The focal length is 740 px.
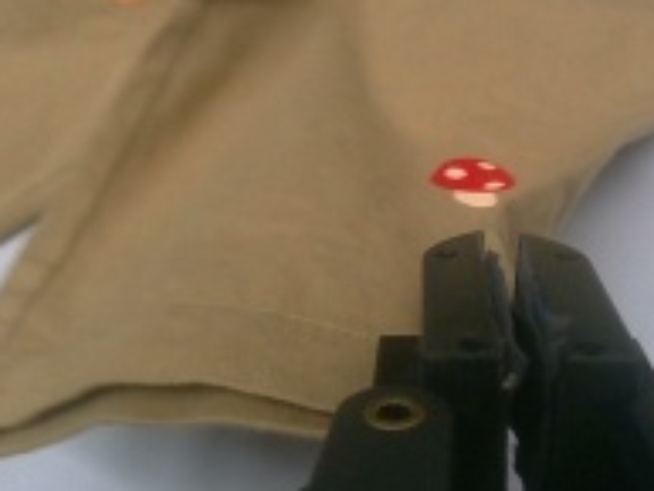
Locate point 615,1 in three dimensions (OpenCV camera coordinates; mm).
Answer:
(111, -94, 273)

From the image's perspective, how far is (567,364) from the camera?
0.073 meters

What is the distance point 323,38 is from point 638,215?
0.132 m

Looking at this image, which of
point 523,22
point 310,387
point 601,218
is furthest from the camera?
point 523,22

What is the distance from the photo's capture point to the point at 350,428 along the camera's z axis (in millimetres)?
69

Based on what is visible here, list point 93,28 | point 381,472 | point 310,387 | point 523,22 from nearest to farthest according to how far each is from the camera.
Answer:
point 381,472 < point 310,387 < point 523,22 < point 93,28

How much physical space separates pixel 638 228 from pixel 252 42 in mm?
156

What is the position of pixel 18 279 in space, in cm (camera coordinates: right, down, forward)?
(-9.3, 1.1, 24.0)

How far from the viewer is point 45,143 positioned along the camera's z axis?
0.913 ft

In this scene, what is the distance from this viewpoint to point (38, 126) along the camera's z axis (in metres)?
0.284

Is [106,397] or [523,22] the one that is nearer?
[106,397]

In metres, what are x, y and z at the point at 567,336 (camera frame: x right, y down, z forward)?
(0.026, 0.010, 0.077)

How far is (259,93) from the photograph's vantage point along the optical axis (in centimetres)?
26.9

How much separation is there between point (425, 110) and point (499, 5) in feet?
0.218

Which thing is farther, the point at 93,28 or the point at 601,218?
the point at 93,28

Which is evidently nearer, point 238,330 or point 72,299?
point 238,330

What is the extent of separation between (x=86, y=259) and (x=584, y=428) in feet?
0.648

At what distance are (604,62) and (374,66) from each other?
8.2 cm

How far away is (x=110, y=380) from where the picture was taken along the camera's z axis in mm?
153

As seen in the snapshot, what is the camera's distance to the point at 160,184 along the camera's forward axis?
0.841 ft

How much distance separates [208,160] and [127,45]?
83mm

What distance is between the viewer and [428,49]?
26.5cm

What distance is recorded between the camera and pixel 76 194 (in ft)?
0.835
